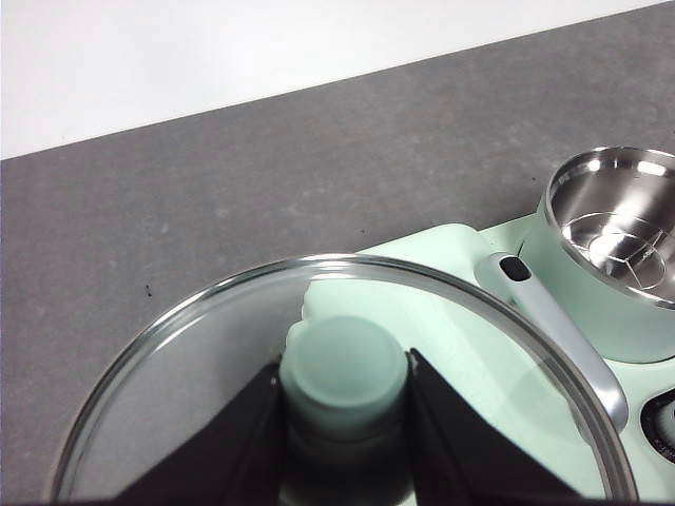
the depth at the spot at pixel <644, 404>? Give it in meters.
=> 0.352 m
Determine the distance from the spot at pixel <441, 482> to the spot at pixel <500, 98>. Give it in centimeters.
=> 68.5 cm
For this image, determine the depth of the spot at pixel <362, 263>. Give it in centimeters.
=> 19.2 cm
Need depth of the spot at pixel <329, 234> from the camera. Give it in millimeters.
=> 531 mm
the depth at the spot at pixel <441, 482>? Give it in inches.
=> 3.2 in
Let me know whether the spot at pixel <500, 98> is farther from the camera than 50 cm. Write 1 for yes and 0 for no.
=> 1
